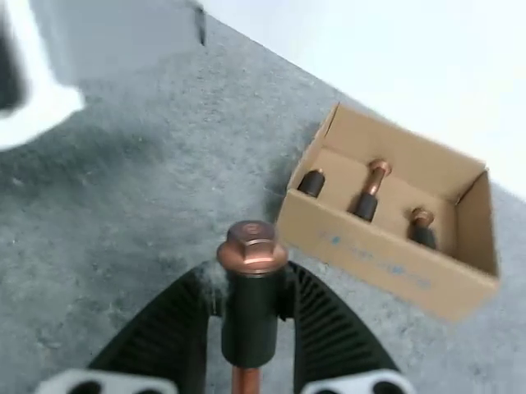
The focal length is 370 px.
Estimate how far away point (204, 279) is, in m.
0.112
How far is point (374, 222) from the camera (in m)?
0.331
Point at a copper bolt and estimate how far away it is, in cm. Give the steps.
Position in the image: (251, 250)
Opposite edges: (219, 247), (283, 247)
Span in the image = 283 - 219 = 64 px
Real span ≈ 2.1 cm
Depth = focal length · real span / span in the image = 370 · 2.1 / 64 = 12.1 cm
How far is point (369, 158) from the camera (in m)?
0.386
